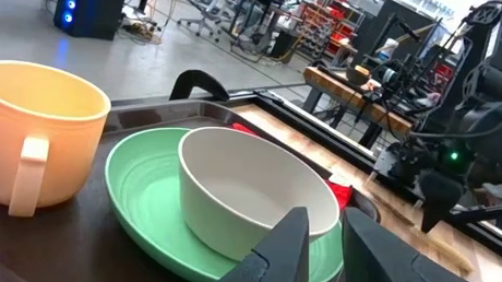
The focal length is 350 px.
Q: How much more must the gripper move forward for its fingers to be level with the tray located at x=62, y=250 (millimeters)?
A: Only counting the approach direction, the tray located at x=62, y=250 is forward of the fingertip plane by 124 mm.
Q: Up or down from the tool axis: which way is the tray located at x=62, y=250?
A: For pointing at the tray located at x=62, y=250, the required vertical shift in the tool frame is down.
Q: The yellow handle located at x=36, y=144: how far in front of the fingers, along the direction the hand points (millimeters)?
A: Measured along the approach axis, the fingertips are short of the yellow handle located at x=36, y=144 by 117 mm.
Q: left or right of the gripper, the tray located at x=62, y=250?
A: Relative to my fingers, the tray located at x=62, y=250 is on my left.
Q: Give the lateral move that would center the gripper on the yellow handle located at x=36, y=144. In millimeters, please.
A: To line the gripper up with the yellow handle located at x=36, y=144, it needs to move 177 mm left.
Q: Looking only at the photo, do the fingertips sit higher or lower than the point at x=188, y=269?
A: The fingertips are higher in the photo.
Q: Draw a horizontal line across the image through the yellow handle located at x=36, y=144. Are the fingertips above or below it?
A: The fingertips appear below the yellow handle located at x=36, y=144 in the image.
